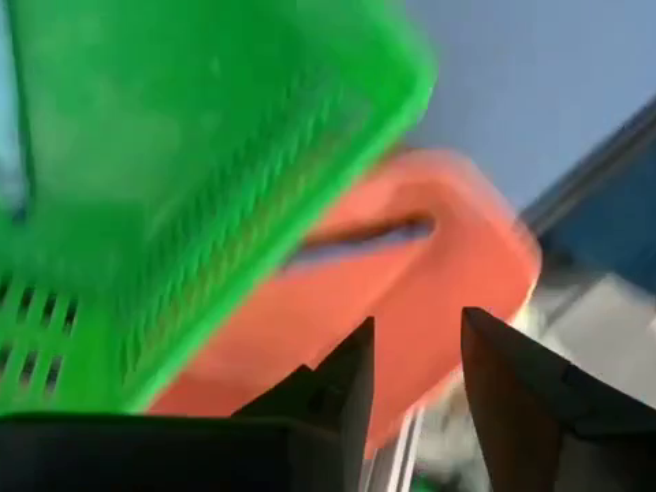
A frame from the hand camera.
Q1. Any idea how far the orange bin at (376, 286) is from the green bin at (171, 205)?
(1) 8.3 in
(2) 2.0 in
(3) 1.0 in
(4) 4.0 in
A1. 4

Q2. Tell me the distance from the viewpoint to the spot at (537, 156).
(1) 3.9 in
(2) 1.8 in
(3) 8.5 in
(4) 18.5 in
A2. 3

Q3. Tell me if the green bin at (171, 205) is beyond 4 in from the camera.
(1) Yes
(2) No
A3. 1

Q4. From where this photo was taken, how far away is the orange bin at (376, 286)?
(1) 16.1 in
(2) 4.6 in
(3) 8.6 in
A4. 3

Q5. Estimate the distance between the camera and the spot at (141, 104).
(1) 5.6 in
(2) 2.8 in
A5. 1

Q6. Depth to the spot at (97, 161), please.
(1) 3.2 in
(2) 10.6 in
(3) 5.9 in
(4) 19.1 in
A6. 3

